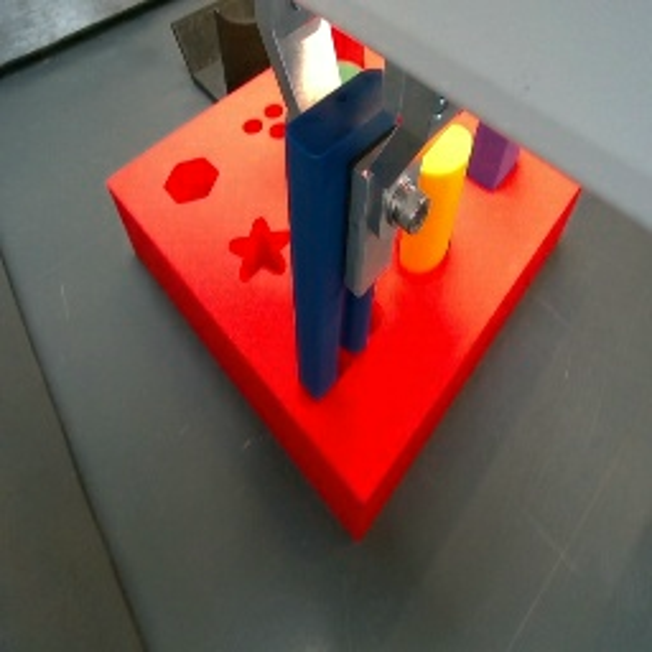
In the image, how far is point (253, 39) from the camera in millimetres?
349

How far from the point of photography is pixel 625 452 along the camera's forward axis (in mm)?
223

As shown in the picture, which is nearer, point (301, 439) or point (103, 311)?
point (301, 439)

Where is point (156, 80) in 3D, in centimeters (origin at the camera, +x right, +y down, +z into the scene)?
(-17.1, -19.6, 41.7)

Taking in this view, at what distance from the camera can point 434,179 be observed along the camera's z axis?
18.4cm

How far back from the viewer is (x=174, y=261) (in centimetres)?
23.0

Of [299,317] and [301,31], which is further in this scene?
[299,317]

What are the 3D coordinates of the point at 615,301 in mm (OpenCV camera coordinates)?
(204, -14, 271)

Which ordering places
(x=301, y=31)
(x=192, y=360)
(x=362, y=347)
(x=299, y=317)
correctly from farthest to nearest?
(x=192, y=360) > (x=362, y=347) > (x=299, y=317) > (x=301, y=31)

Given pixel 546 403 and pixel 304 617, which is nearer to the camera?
pixel 304 617

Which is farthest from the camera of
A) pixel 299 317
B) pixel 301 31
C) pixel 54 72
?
pixel 54 72

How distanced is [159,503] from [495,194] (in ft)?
0.795

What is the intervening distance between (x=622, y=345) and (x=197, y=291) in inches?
10.51

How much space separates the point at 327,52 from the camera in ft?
0.437

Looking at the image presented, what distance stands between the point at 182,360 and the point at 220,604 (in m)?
0.115

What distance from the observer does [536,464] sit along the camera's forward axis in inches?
8.73

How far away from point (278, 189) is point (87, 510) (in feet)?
0.573

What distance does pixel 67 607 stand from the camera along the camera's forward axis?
0.564 feet

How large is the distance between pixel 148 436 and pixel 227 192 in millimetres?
123

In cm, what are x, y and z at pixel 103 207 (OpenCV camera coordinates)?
(-17.9, -7.5, 32.9)

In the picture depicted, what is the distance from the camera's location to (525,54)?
0.062 m

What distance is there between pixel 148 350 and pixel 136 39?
34.2 centimetres

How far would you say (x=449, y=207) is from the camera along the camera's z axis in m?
0.197
